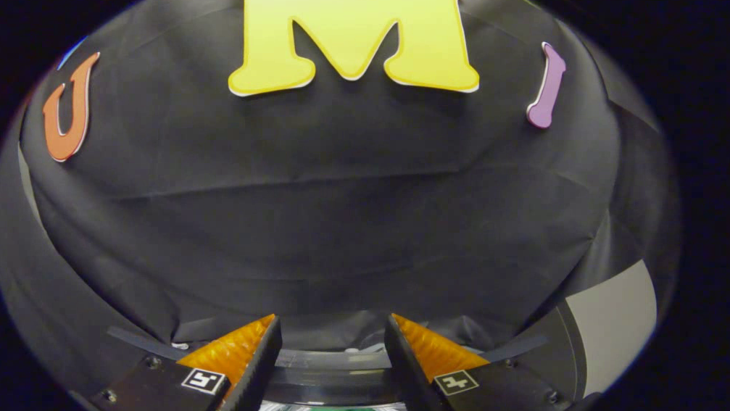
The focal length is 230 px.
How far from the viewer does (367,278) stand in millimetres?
552

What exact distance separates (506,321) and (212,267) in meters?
1.118

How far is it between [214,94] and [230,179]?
166mm

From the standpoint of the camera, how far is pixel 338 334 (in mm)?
636

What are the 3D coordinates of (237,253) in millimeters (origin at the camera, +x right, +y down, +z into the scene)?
(-271, 113, 436)

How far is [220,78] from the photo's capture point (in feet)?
0.764

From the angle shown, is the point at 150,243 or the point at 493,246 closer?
the point at 150,243

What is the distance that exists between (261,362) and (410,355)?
0.076 m

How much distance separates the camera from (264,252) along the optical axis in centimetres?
44.7

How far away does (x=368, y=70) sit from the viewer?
0.275 meters

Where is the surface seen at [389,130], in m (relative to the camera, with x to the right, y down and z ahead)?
(0.040, -0.132, 0.342)

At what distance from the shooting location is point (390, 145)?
0.358 m

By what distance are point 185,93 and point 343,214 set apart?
367mm

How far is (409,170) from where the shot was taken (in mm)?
394

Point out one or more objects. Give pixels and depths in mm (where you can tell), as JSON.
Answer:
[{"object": "black cloth wall", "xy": [317, 205], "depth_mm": 401}, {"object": "round top-loading washing machine", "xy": [332, 379]}]

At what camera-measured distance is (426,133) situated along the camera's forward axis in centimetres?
35.5

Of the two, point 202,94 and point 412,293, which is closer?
point 202,94

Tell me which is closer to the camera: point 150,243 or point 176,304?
point 150,243
